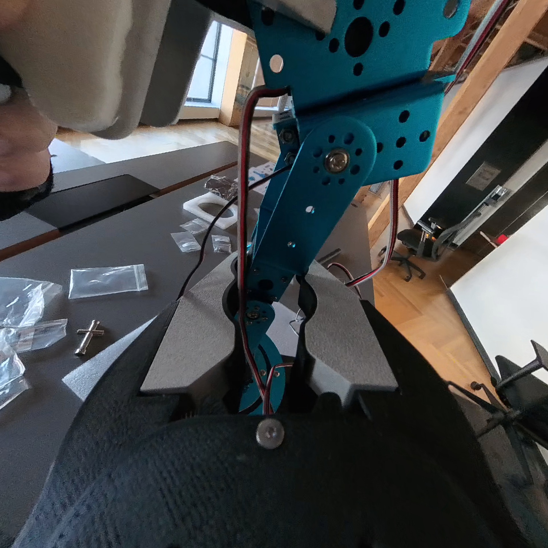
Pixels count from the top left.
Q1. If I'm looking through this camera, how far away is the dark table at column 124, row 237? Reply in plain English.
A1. Its depth is about 16.6 inches.

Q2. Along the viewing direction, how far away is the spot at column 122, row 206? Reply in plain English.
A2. About 19.4 inches.

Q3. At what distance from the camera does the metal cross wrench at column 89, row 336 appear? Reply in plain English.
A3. It's roughly 10.8 inches from the lens.

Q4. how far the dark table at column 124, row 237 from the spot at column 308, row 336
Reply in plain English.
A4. Around 17.9 inches, point to point.

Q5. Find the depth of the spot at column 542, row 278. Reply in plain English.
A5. It's 84.2 inches away.

